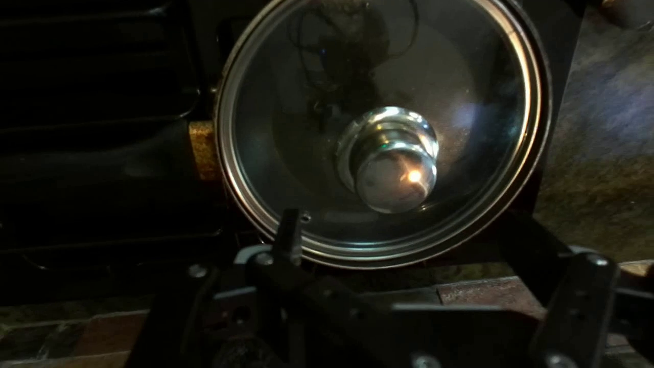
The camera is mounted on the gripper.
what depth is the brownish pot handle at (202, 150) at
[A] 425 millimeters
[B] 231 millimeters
[B] 231 millimeters
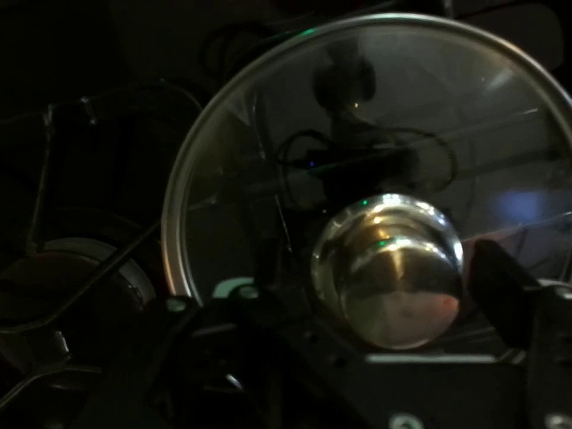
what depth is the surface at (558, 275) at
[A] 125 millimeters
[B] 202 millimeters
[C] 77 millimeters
[B] 202 millimeters
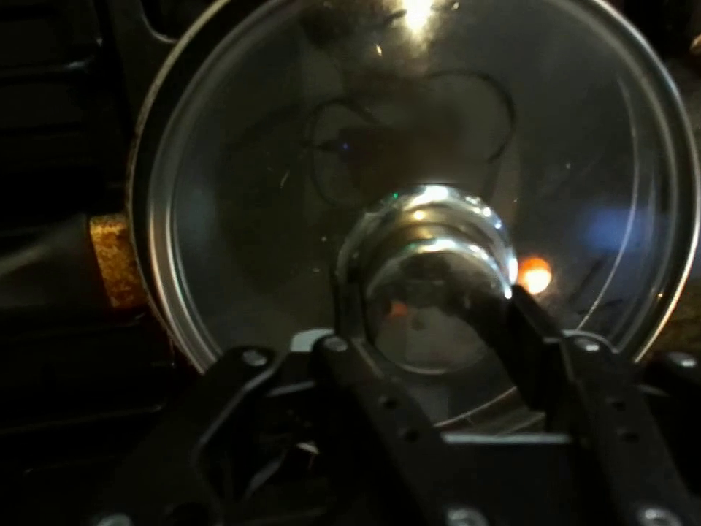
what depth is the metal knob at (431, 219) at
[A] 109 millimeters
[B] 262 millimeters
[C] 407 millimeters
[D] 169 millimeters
[D] 169 millimeters
